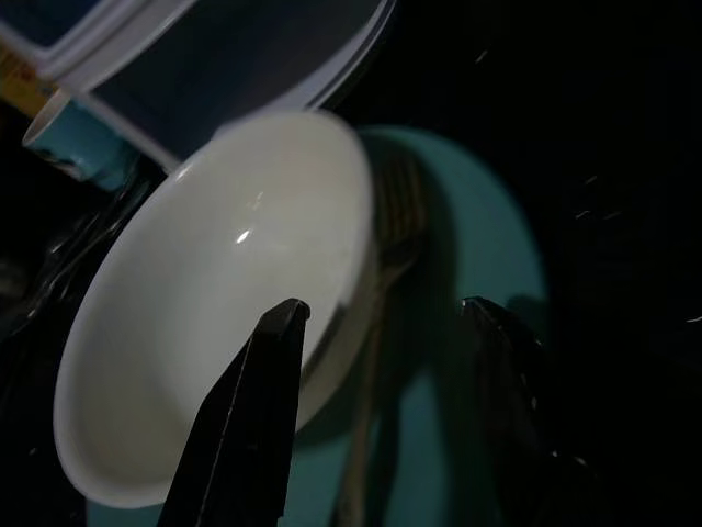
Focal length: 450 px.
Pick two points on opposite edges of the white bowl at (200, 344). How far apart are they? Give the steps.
True size ≈ 13.7 cm
Endpoints: (79, 490), (362, 149)
Size in the image = √((362 − 79)² + (490 − 149)²) = 443 px
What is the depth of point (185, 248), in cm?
21.5
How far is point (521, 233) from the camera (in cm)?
15.3
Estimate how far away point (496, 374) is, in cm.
8.3
